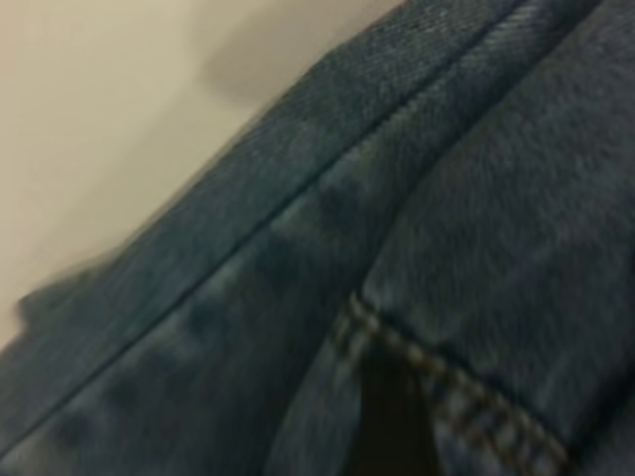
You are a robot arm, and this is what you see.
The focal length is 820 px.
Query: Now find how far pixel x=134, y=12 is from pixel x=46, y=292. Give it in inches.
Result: I get 2.5 inches.
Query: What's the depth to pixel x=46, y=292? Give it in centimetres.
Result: Pixel x=46, y=292 sits about 17.6 centimetres away.
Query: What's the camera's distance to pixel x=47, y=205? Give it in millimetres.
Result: The camera is 175 millimetres from pixel x=47, y=205.
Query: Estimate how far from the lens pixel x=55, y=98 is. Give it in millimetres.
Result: Looks like 172 millimetres.
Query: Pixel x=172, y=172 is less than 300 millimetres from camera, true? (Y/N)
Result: Y.
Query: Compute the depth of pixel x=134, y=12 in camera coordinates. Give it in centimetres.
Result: That's 17.1 centimetres.
